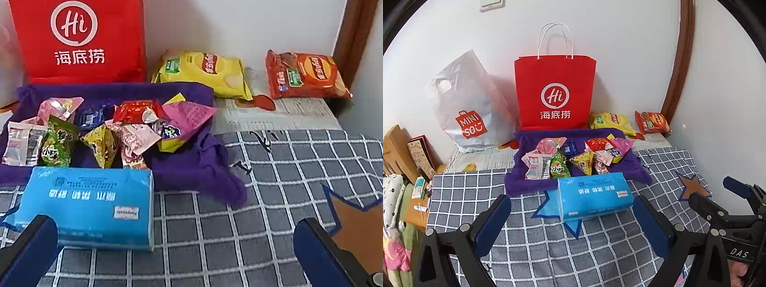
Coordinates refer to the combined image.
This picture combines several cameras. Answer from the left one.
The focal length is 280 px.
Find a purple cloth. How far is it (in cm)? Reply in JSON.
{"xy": [197, 174], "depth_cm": 35.4}
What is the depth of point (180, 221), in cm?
34.0
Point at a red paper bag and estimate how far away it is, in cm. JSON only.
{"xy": [79, 20], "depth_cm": 41.7}
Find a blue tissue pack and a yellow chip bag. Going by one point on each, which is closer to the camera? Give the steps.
Blue tissue pack: at (89, 201), depth ≈ 28.9 cm
Yellow chip bag: at (202, 70), depth ≈ 52.8 cm
Depths: 28.9 < 52.8
Closer to the camera: blue tissue pack
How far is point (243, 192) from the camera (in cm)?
36.0
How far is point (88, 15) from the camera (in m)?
0.411
